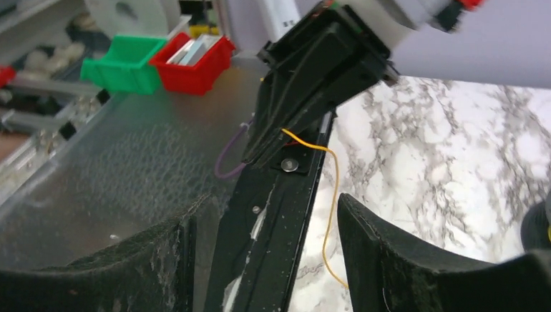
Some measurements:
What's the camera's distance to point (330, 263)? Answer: 41.7 cm
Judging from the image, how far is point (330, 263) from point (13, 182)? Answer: 56.0 cm
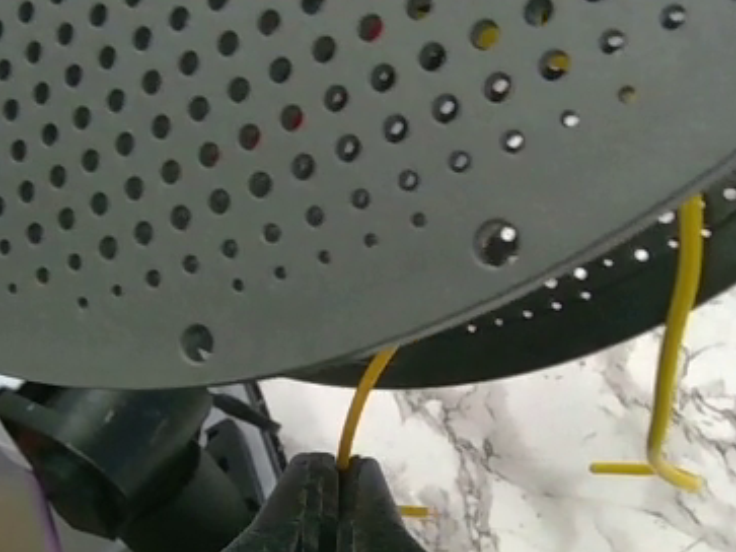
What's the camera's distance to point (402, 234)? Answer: 7.6 cm
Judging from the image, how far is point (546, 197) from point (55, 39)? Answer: 5.5 cm
